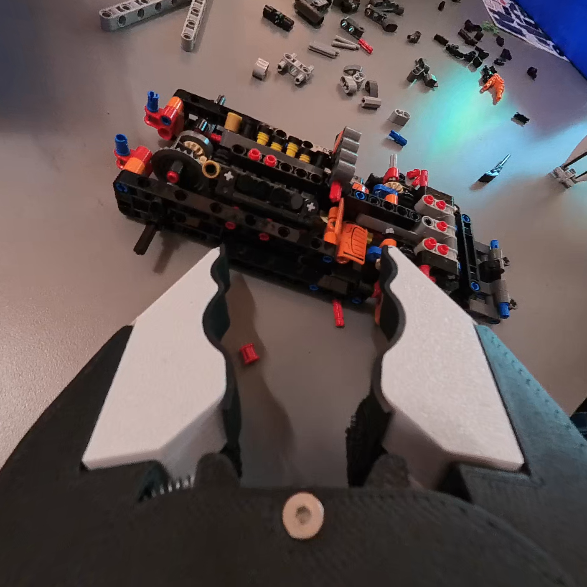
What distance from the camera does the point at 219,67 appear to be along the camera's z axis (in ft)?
0.75

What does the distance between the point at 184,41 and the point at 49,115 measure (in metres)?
0.10

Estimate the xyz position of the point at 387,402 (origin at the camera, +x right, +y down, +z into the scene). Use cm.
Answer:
(2.0, 2.3, 7.0)

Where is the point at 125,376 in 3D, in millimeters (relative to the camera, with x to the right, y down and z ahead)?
(-37, 18, 78)

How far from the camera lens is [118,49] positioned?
20.5cm

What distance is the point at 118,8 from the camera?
0.687ft

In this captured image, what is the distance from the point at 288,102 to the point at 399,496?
0.25 m

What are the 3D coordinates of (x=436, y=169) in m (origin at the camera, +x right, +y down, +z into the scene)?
(0.116, -0.100, 0.263)

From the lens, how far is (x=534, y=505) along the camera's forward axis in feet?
0.17

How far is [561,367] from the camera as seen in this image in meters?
0.22

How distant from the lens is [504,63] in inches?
15.45

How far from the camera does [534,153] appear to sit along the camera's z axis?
326 millimetres

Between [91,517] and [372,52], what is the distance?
0.37 m

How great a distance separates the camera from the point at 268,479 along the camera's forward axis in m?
0.14

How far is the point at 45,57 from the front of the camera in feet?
0.61
